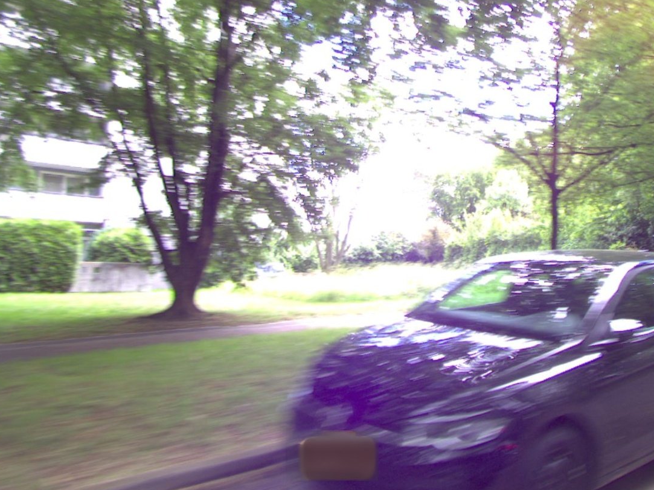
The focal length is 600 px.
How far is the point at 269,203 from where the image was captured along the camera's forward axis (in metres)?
15.2

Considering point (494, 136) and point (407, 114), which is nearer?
point (494, 136)

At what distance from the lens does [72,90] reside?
1351cm

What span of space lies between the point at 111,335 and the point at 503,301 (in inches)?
326

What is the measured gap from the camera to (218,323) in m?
12.8

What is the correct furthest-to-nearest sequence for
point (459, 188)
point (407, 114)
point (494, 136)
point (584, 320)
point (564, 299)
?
point (459, 188), point (407, 114), point (494, 136), point (584, 320), point (564, 299)

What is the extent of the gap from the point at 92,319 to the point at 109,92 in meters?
4.77

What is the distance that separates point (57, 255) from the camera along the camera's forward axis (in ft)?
74.9

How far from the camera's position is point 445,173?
233 feet

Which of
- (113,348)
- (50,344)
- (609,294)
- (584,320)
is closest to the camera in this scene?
(609,294)

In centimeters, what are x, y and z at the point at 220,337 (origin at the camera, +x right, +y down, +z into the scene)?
(-168, 143, 997)

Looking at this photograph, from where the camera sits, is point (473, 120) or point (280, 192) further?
point (280, 192)

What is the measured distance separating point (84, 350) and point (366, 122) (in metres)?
6.70

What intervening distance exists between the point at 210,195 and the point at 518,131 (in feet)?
22.8

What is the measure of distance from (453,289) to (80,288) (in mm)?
21902

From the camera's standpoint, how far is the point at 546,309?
4.76 meters

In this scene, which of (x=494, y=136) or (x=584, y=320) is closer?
(x=584, y=320)

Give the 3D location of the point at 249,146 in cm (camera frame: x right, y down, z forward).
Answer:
(-179, -224, 1443)

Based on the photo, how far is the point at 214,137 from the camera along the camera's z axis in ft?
43.9

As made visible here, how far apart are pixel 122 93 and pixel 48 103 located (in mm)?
1840

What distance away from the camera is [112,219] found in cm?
2858

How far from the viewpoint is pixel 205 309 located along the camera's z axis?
14.3 metres

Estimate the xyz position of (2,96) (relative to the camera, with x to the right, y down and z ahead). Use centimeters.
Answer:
(-779, -346, 1558)
